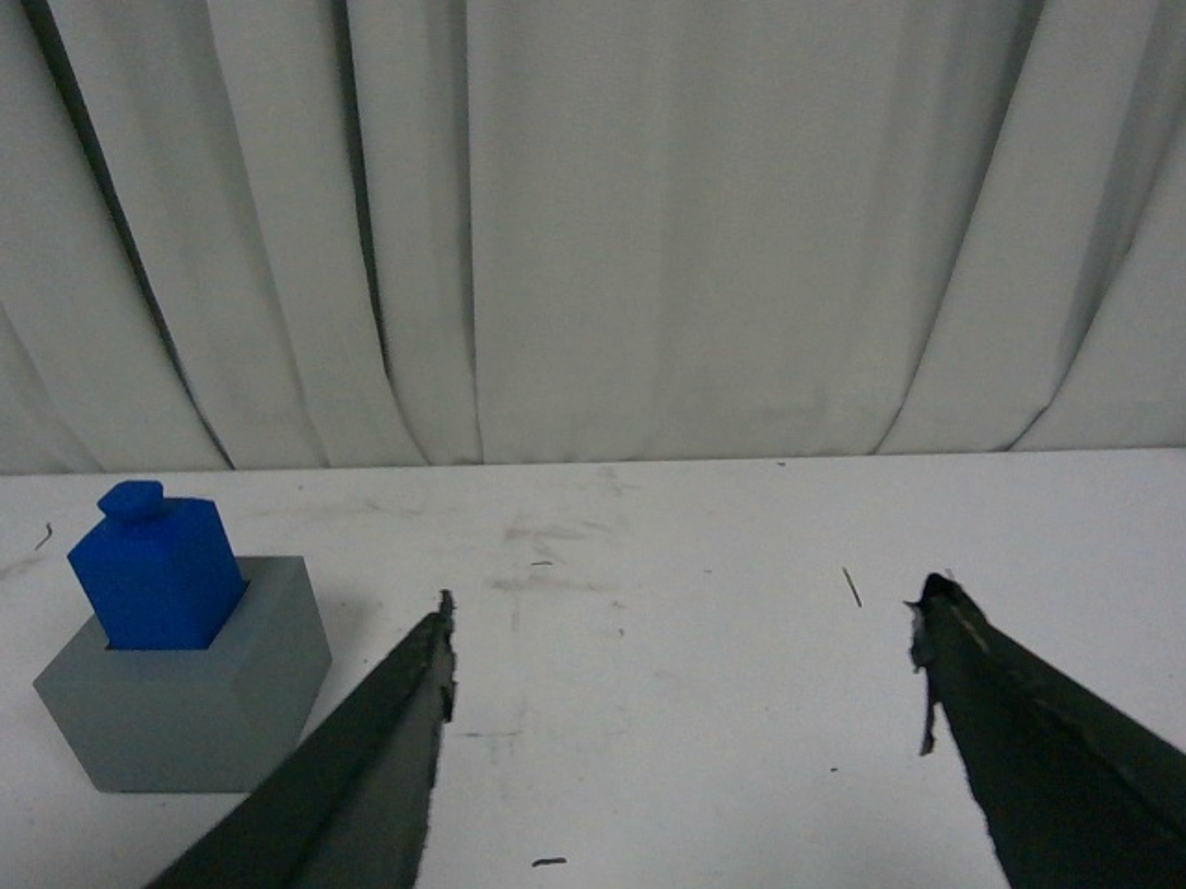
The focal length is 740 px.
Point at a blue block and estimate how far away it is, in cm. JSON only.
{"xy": [154, 565], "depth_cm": 31.0}
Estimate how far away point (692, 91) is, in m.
0.444
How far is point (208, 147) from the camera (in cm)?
45.5
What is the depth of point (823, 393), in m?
0.582
